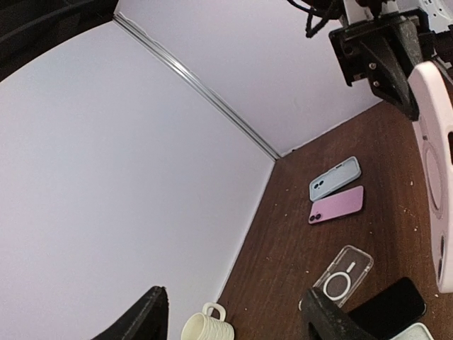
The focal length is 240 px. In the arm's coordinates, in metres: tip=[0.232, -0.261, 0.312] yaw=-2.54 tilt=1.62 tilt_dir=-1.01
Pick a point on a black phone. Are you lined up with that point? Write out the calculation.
Black phone: at (398, 306)
Spot straight below the gripper: below the picture
Gap right in the picture ~ 0.029 m
Gap up in the picture ~ 0.100 m
Picture right, in the arm's axes = (cos(yaw), sin(yaw)) = (cos(-2.54), sin(-2.54)) = (-0.824, -0.566)
Picture up, in the arm's axes = (-sin(yaw), cos(yaw)) = (0.566, -0.824)
Move = gap right * picture right + gap up * picture up = 0.029 * (-0.824, -0.566) + 0.100 * (0.566, -0.824) = (0.033, -0.099) m
New position = tip + move = (0.232, -0.261) + (0.033, -0.099) = (0.265, -0.360) m
Length of the move = sqrt(0.033**2 + (-0.099)**2) = 0.104 m
Lined up (within 0.02 m)? 0.104 >= 0.02, so no
